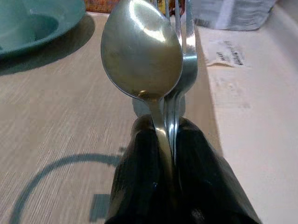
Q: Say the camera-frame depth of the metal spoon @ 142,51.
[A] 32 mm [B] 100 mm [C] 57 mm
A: B
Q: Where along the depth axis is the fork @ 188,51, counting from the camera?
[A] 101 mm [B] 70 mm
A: A
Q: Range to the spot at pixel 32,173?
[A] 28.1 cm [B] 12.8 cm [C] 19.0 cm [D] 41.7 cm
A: B
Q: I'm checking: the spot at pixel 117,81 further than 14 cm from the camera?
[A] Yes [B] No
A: B
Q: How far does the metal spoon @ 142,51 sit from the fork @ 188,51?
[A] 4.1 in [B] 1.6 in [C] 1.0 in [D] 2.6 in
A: C
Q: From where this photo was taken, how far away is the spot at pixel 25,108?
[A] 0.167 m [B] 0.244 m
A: A
